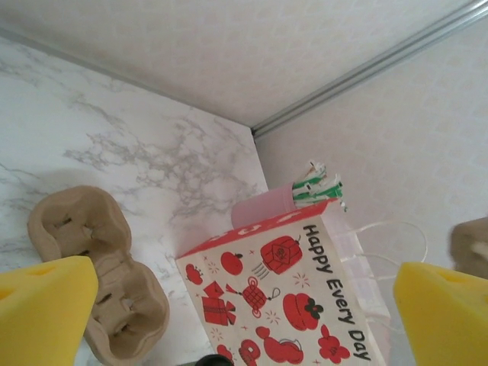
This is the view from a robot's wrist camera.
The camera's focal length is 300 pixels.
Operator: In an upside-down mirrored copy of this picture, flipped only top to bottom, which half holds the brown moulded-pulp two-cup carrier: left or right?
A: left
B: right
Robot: A
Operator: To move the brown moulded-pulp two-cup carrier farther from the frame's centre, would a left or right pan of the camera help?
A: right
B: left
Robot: A
